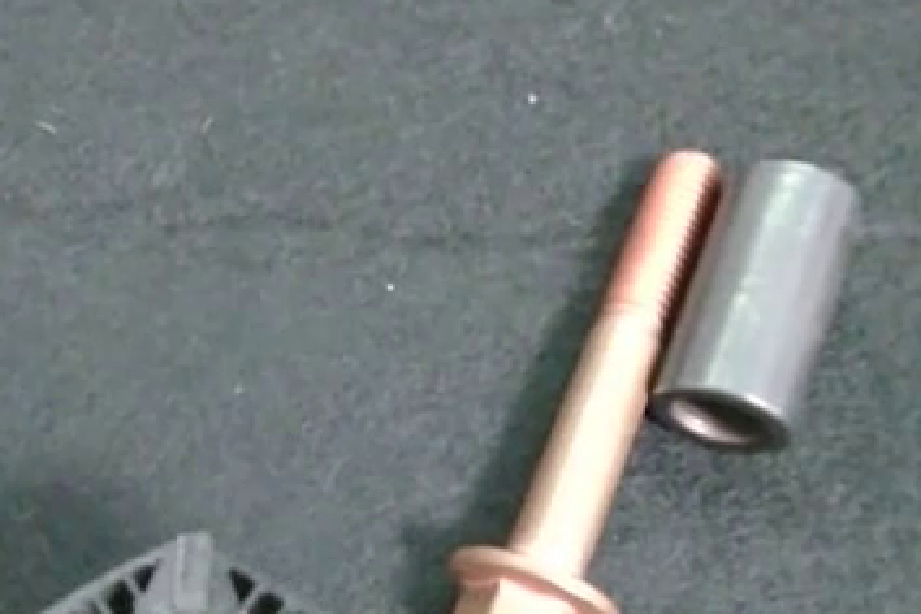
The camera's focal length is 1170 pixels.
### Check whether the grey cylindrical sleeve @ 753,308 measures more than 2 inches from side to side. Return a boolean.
false

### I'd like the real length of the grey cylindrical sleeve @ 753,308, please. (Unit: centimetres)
3.7 centimetres

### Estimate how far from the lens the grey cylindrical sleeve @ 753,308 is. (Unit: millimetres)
144 millimetres

